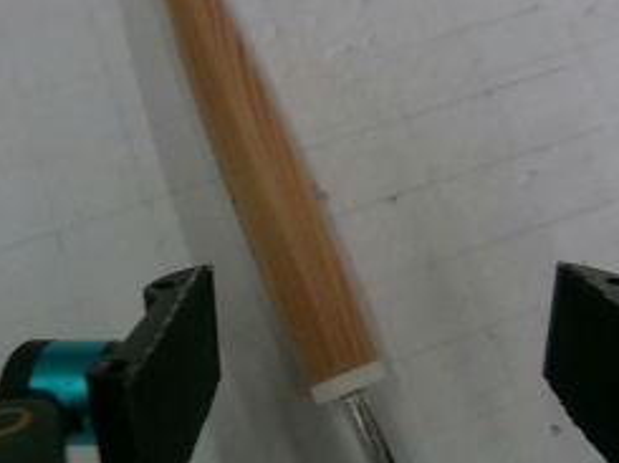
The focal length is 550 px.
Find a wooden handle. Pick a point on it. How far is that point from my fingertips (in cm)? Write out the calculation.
Where the fingertips would meet: pixel (368, 312), depth ≈ 11.2 cm
Wooden handle: pixel (284, 221), depth ≈ 11.8 cm
Forward = object depth - fingertip depth = 11.8 - 11.2 = 0.6 cm
Right of the fingertips ≈ -1.8 cm
Down from the fingertips ≈ -1.9 cm
Straight-line distance = √(forward² + right² + down²) = √(0.6² + (-1.8)² + (-1.9)²) = 2.7 cm
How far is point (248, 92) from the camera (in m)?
0.129
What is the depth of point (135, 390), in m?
0.065
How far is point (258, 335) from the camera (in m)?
0.134
